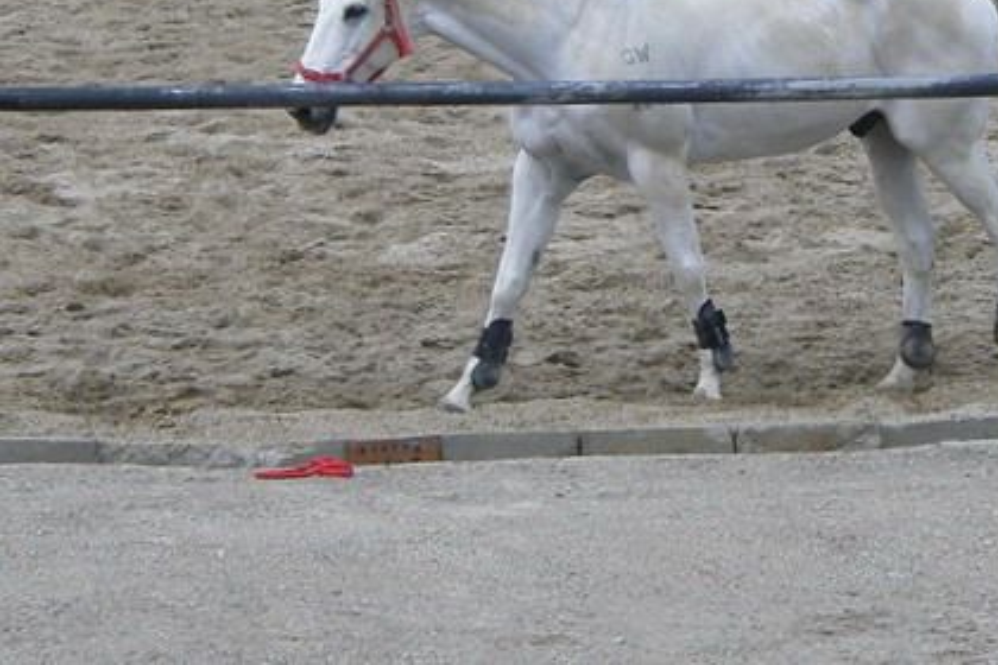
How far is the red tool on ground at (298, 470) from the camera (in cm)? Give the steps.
Edge pixels: (255, 471), (354, 468)
True size ≈ 25.3 cm
Size in pixels = √((354 - 255)² + (471 - 468)²) = 99 px
Focal length ≈ 6080 px
Depth = focal length · true size / size in pixels = 6080 · 25.3 / 99 = 1553.8 cm
